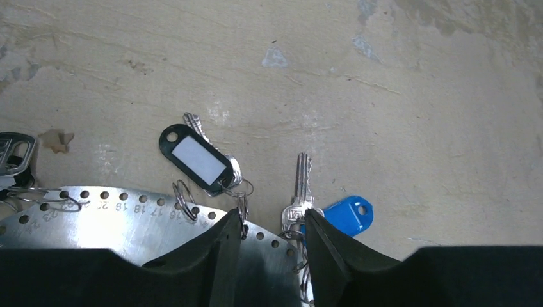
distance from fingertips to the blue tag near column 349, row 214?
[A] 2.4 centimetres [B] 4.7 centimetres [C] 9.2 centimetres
B
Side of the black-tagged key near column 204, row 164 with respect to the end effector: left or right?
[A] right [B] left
B
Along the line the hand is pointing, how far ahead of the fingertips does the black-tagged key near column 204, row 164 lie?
2.3 centimetres
